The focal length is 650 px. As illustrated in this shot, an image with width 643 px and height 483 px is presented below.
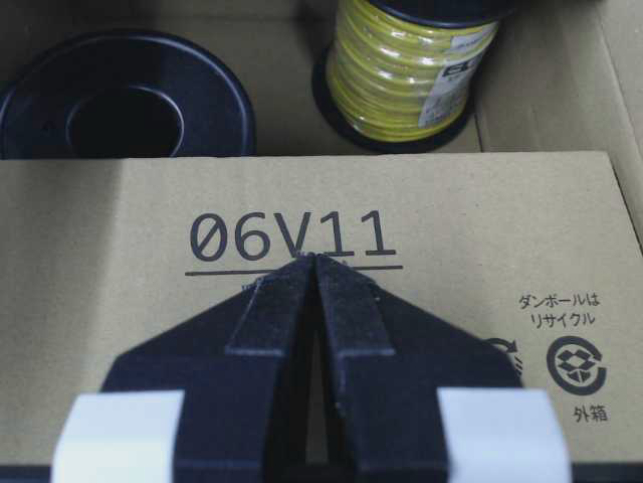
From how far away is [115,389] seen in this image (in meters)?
0.085

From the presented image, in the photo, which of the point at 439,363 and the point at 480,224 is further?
the point at 480,224

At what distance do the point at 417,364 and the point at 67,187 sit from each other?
13.7cm

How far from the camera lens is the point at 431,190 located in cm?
20.2

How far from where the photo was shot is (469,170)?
0.678 feet

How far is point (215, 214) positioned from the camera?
19.1cm

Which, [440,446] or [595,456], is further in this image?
[595,456]

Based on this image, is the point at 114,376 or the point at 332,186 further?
the point at 332,186

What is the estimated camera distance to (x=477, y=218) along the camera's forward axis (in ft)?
0.649

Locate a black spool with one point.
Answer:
(126,96)

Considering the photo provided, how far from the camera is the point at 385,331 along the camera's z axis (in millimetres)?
105

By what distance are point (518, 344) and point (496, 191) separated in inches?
1.97

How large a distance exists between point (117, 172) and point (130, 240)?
0.024m

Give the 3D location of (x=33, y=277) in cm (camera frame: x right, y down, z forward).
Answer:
(-7.7, 0.7, 17.8)

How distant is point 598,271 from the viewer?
0.190m

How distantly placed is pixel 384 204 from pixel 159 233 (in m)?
0.067

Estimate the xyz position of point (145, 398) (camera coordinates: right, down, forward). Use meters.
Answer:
(-0.022, 0.019, 0.083)

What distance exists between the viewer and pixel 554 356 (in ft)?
0.584

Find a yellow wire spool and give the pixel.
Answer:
(412, 61)
